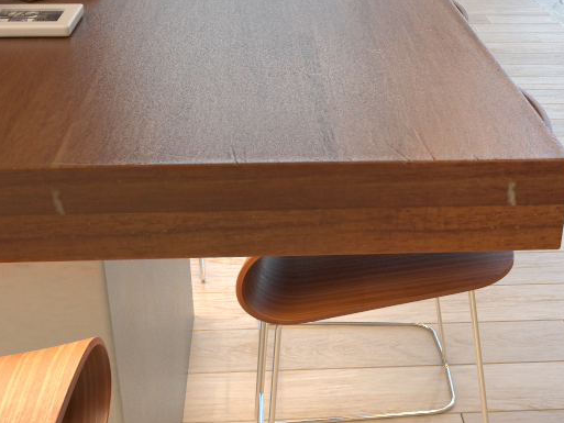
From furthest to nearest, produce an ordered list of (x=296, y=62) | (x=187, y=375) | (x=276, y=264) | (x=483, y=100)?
1. (x=187, y=375)
2. (x=276, y=264)
3. (x=296, y=62)
4. (x=483, y=100)

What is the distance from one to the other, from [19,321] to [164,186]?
498 mm

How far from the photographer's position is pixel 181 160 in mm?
683

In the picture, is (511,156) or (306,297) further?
(306,297)

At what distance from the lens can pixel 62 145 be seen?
2.33ft

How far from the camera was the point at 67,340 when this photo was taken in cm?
112

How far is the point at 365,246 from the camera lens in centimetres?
70

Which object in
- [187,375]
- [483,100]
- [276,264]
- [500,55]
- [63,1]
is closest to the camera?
[483,100]

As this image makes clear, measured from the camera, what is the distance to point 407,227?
0.70 m

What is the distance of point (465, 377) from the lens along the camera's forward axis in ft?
6.63

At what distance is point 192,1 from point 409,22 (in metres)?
0.25

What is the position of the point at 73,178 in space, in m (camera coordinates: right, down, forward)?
(-0.14, -0.02, 0.68)

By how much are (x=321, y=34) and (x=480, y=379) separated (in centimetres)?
66

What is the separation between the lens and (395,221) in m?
0.70

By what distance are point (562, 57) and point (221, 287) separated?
247 cm

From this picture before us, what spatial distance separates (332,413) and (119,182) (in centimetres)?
133

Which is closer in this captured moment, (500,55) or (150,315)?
(150,315)

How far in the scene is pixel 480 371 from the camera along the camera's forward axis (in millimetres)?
1418

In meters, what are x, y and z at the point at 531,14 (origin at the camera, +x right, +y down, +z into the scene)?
(1.28, -1.00, 4.97)

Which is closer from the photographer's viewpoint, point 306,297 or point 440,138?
point 440,138

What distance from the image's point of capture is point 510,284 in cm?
239

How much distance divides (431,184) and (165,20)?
464mm

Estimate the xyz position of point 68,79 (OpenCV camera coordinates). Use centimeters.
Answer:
(-18, -11, 86)
